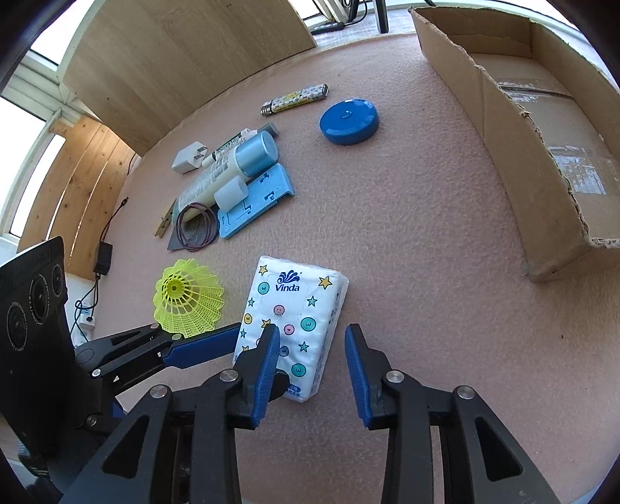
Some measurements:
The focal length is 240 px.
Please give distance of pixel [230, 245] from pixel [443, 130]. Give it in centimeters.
around 19.9 centimeters
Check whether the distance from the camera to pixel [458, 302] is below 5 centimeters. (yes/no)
no
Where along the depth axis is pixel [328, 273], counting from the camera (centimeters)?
around 12.2 centimeters
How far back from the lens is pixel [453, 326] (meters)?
around 0.109 meters
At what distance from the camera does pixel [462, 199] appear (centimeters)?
around 12.2 centimeters
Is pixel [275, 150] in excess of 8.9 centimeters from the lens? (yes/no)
yes
